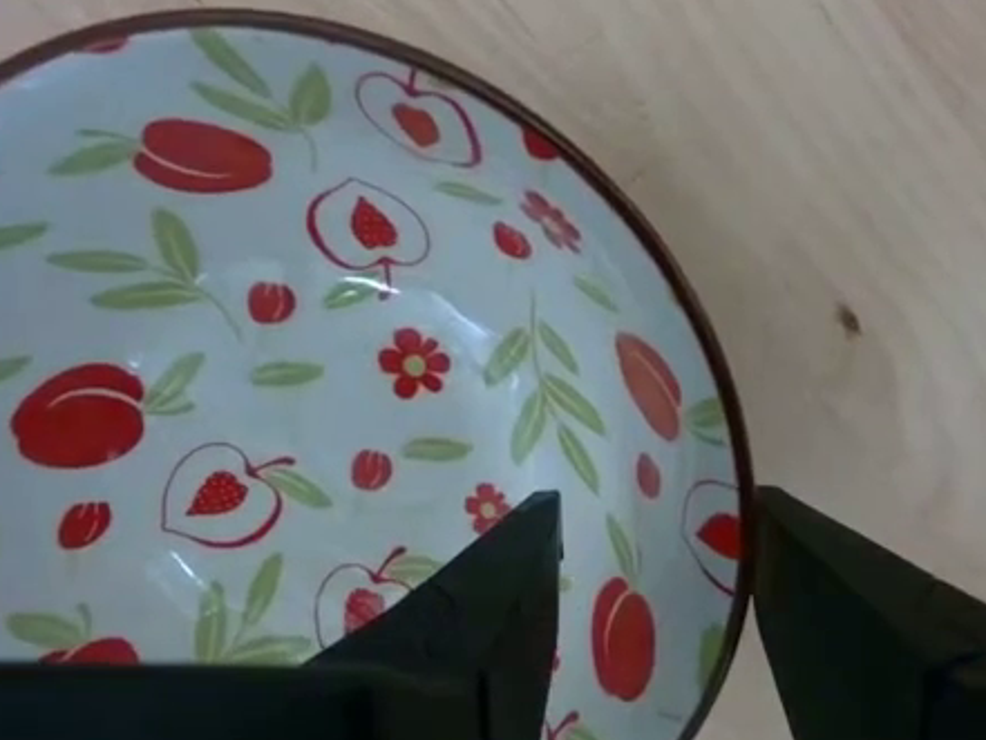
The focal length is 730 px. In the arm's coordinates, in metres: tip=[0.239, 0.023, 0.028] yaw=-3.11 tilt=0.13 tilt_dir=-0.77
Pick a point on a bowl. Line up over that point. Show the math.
Bowl: at (278, 311)
Where the gripper would land: (645, 433)
Error right in the picture ≈ -0.068 m
Error up in the picture ≈ 0.025 m
Picture right, in the arm's axes = (cos(yaw), sin(yaw)) = (cos(-3.11), sin(-3.11)) = (-1.000, -0.032)
Picture up, in the arm's axes = (-sin(yaw), cos(yaw)) = (0.032, -1.000)
Move = error right · picture right + error up · picture up = -0.068 · (-1.000, -0.032) + 0.025 · (0.032, -1.000) = (0.069, -0.023) m
New position = tip + move = (0.239, 0.023) + (0.069, -0.023) = (0.308, 0.000) m
Distance to move = √(0.069² + (-0.023)²) = 0.073 m
Lined up before the move (within 0.02 m)? 0.073 ≥ 0.02, so no
